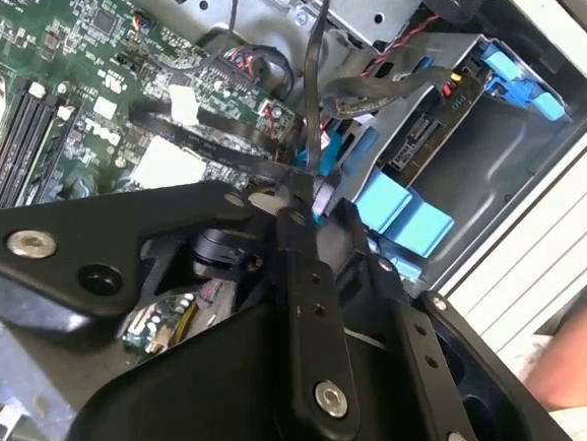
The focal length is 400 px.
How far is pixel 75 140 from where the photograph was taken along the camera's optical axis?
304 millimetres

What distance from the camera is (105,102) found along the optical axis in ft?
0.966

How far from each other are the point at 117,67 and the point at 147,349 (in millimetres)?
247

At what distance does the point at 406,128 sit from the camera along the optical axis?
0.196 m

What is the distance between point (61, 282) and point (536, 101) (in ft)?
0.655

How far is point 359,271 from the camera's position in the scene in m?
0.118

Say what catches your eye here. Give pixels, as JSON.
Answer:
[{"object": "thin black disk wire", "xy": [313, 103]}]

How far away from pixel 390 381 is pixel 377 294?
0.028m

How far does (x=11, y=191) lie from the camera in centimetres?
30.2

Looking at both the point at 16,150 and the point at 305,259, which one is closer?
the point at 305,259

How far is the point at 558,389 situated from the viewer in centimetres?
58.7

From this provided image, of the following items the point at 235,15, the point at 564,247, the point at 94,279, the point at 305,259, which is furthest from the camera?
the point at 564,247

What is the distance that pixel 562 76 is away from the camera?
176 mm

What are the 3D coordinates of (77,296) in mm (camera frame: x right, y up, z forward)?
(-34, -12, 64)

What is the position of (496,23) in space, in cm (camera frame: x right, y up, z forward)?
(9.1, 8.8, 17.6)

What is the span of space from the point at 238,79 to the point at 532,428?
27.4 cm

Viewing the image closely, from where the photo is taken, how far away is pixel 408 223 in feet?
0.682

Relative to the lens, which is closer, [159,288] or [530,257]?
[159,288]
